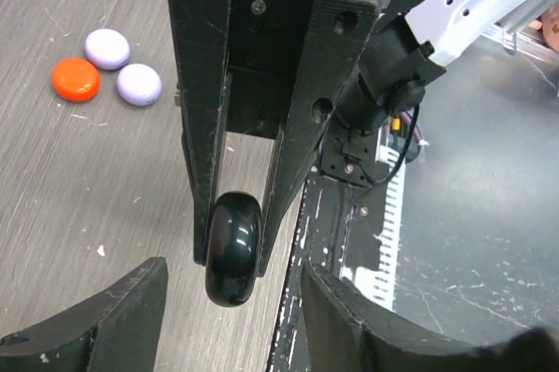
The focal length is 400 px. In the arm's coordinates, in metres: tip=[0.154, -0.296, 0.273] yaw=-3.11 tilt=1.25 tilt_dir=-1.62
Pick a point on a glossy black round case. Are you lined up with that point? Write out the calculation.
Glossy black round case: at (233, 246)
Spot straight below the gripper: (228, 271)
Error right in the image ≈ 0.002 m
Error up in the image ≈ 0.011 m
Image right, in the arm's axes = (cos(yaw), sin(yaw)) = (cos(-3.11), sin(-3.11)) = (-1.000, -0.032)
Image up, in the arm's axes = (-sin(yaw), cos(yaw)) = (0.032, -1.000)
Move = error right · image right + error up · image up = 0.002 · (-1.000, -0.032) + 0.011 · (0.032, -1.000) = (-0.002, -0.011) m
Goal = tip + move = (0.154, -0.296) + (-0.002, -0.011) = (0.152, -0.307) m
Length of the move = √((-0.002)² + (-0.011)²) = 0.011 m
Lined up (within 0.02 m)? 0.011 < 0.02, so yes
